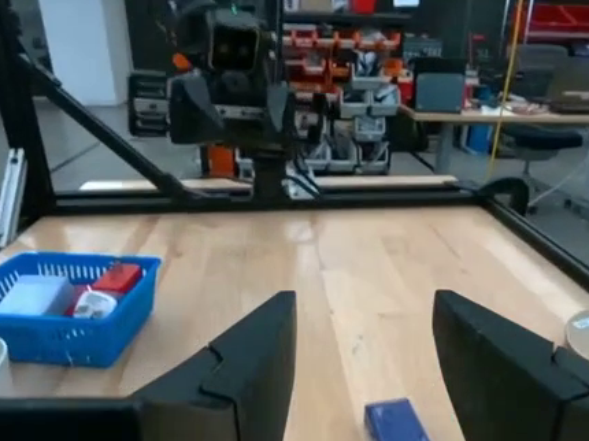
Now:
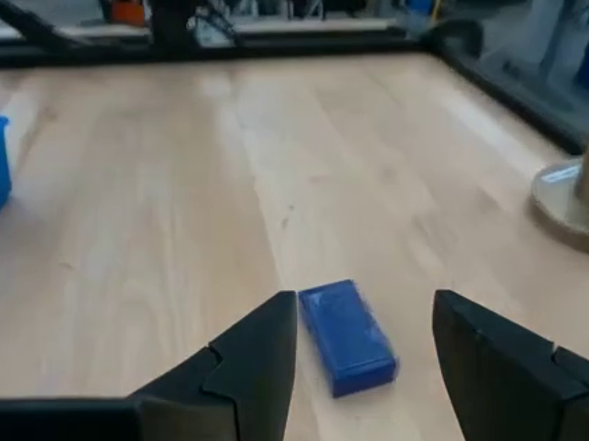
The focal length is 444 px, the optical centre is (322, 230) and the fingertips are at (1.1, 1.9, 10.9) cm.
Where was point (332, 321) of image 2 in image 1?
[390, 428]
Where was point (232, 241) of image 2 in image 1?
[313, 363]
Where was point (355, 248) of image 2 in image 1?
[412, 374]
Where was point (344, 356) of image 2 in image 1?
out of view
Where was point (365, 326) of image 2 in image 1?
[417, 435]
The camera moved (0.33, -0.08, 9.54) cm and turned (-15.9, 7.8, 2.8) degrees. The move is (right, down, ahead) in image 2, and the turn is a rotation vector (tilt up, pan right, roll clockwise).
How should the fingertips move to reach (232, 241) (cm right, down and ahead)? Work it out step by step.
In image 1: (313, 363)
Lens distortion: small
Without the rotation = (313, 363) rotated by (15.9, -7.8, -2.8) degrees = (257, 238)
Disparity in x = 257 - 232 = 25 px
Pixels from centre = 257 - 322 = -65 px
Depth = (focal length × move right - pixels from centre × move ahead) / disparity = (444 × 0.33 - (-65) × 9.54) / 25 = (146.52 - (-620.1)) / 25 = 766.62 / 25 = 30.7 cm
Right of the camera = (x - centre x) × depth / focal length = (232 - 322) × 30.7 / 444 = -6.2 cm
Down from the camera = (y - centre y) × depth / focal length = (241 - 230) × 30.7 / 444 = 0.8 cm
Offset = (right, down, depth) - fingertips = (-6.2, 0.8, 30.7) - (1.1, 1.9, 10.9) = (-7.3, -1.1, 19.8) cm
Between the fingers? no
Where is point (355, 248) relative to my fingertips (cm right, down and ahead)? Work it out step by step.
In image 1: (412, 374)
Lens distortion: small
Without the rotation = (412, 374) rotated by (15.9, -7.8, -2.8) degrees = (351, 242)
Disparity in y = 242 - 248 = -6 px, too small to triangulate
Depth ≈ 30.3 cm
Right of the camera = (x - centre x) × depth / focal length = (355 - 322) × 30.3 / 444 = 2.3 cm
Down from the camera = (y - centre y) × depth / focal length = (248 - 230) × 30.3 / 444 = 1.2 cm
Offset = (right, down, depth) - fingertips = (2.3, 1.2, 30.3) - (1.1, 1.9, 10.9) = (1.2, -0.7, 19.4) cm
Between the fingers? no
